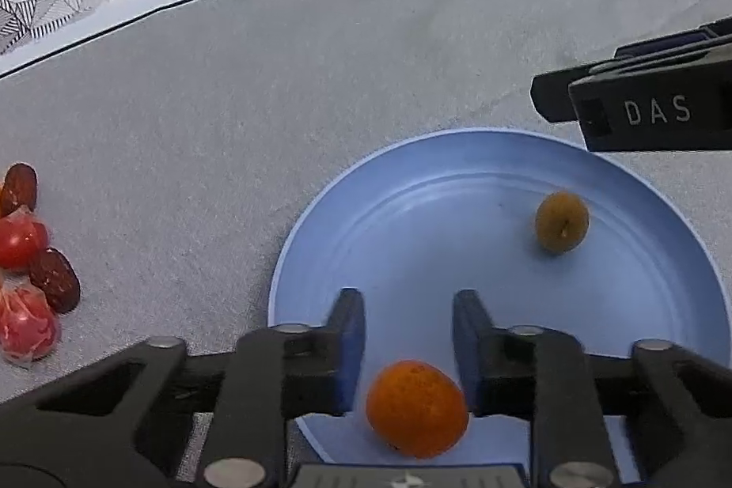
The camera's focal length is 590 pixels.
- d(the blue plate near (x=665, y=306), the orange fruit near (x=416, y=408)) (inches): 5.3
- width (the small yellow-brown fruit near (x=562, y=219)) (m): 0.026
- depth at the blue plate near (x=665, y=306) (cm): 25.3
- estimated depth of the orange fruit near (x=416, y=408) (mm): 192
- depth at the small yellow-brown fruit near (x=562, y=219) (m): 0.266
